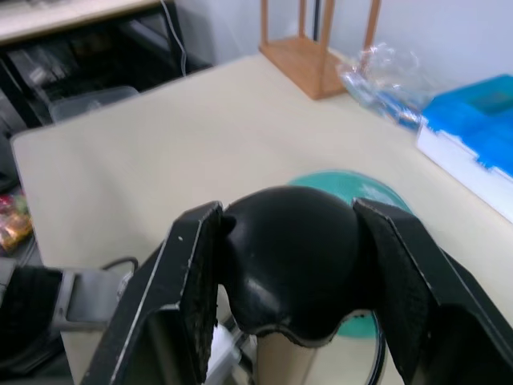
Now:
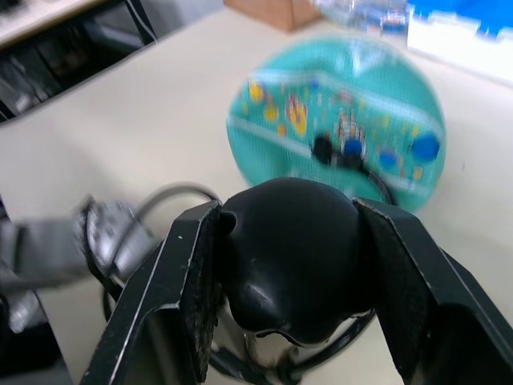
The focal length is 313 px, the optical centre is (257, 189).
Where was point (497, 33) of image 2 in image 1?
[491, 167]
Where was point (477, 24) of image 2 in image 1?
[477, 154]
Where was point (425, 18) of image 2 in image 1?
[434, 130]
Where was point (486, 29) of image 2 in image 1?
[485, 161]
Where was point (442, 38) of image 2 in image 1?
[446, 151]
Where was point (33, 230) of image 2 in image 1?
[85, 284]
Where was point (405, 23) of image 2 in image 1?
[418, 123]
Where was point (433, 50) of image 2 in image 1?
[437, 158]
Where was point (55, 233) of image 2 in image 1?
[102, 288]
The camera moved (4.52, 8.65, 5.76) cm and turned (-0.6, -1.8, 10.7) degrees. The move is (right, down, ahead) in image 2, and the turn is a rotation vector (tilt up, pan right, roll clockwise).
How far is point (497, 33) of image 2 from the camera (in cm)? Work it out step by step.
Same point in image 1: (491, 167)
Lens distortion: small
With the camera's turn undone = (491, 167) rotated by (0.6, 1.8, -10.7) degrees = (498, 118)
Disparity in y = 118 − 33 = 85 px
Pixels from centre = 118 − 189 = -71 px
Depth = (focal length × move down − pixels from centre × move ahead) ÷ disparity = (313 × 8.65 − (-71) × 5.76) ÷ 85 = (2707.45 − (-408.96)) ÷ 85 = 3116.41 ÷ 85 = 36.7 cm
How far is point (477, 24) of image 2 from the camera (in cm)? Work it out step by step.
Same point in image 1: (477, 154)
Lens distortion: small
With the camera's turn undone = (477, 154) rotated by (0.6, 1.8, -10.7) degrees = (481, 108)
Disparity in y = 108 − 24 = 84 px
Pixels from centre = 108 − 189 = -81 px
Depth = (focal length × move down − pixels from centre × move ahead) ÷ disparity = (313 × 8.65 − (-81) × 5.76) ÷ 84 = (2707.45 − (-466.56)) ÷ 84 = 3174.01 ÷ 84 = 37.8 cm
